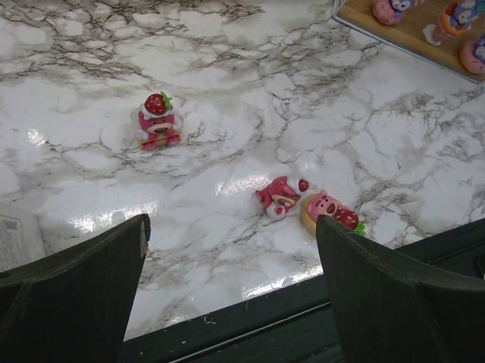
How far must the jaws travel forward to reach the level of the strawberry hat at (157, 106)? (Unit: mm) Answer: 160 millimeters
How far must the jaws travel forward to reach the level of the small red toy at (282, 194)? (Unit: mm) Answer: 118 millimeters
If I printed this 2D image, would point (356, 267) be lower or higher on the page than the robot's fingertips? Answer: lower
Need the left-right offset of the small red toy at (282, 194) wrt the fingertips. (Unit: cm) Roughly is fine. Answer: 5 centimeters right
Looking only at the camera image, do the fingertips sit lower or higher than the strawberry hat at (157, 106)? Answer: lower
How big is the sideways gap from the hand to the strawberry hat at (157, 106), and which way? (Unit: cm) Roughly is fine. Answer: 8 centimeters left
